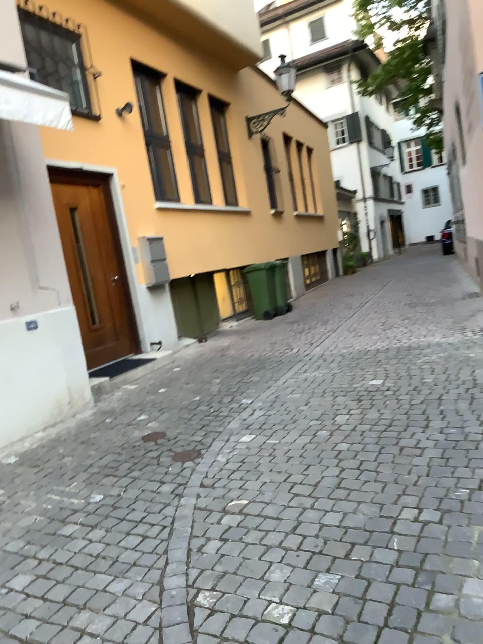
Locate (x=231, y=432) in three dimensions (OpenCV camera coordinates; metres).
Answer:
(-0.07, 0.87, 3.97)

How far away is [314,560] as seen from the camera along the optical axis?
2.26 metres

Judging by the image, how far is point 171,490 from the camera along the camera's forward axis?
3.16m

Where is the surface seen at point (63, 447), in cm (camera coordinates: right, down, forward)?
(-134, 100, 408)

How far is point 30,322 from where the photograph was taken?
15.2 feet

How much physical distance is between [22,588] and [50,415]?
8.03 ft

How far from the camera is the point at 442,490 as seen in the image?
8.61 feet

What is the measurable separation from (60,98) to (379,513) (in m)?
3.66

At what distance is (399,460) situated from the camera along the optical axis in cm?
302

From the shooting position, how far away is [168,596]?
7.24 feet

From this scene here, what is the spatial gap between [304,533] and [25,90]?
351 centimetres

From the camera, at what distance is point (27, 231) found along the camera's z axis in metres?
4.69

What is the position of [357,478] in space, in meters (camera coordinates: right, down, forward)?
(0.63, 0.88, 2.90)

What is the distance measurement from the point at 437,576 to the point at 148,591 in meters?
1.16

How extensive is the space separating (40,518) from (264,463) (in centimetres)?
132

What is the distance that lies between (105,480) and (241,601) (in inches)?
61.7

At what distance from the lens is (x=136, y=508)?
3.00m

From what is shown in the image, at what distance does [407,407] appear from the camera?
384cm
